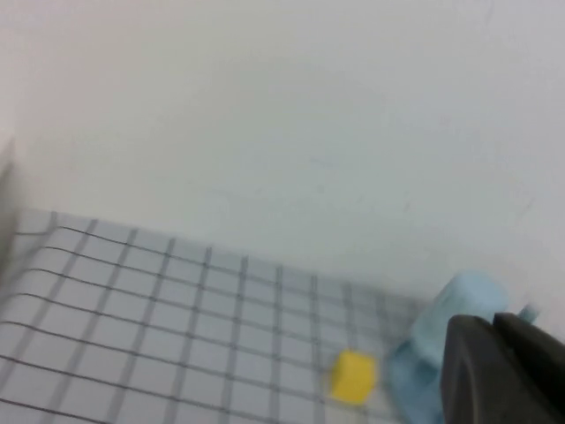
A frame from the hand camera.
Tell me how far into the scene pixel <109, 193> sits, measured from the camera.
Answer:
About 652 mm
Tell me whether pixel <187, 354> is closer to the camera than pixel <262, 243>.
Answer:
Yes
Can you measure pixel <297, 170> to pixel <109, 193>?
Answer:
About 228 mm
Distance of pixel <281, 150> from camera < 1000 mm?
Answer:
Yes
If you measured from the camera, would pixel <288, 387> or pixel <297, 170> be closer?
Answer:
Pixel <288, 387>
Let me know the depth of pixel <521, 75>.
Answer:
About 593 mm
